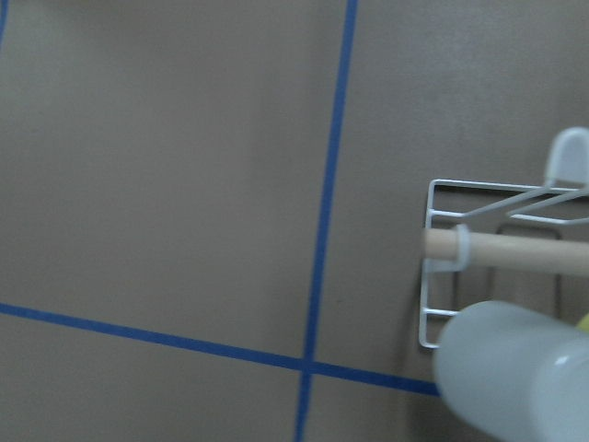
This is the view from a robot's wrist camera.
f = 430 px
Query: Quick one: depth of the spot at (560, 36)? Use inches. Leave out the unit.
Result: 13.7
Query: the depth at the spot at (216, 52)? Use inches. Leave out the unit.
Result: 16.4
Query: what is distance of the spot at (352, 423) to the camera
Use inches. Leave out the unit.
Result: 13.4
Query: Depth-wise, the spot at (224, 45) or the spot at (307, 319): which comes first?
Result: spot at (307, 319)
Query: Estimate the camera's range to the spot at (184, 388). Use inches. Leave out the unit.
Result: 14.8
Query: distance camera the spot at (402, 14)
Use inches. Leave out the unit.
Result: 14.9
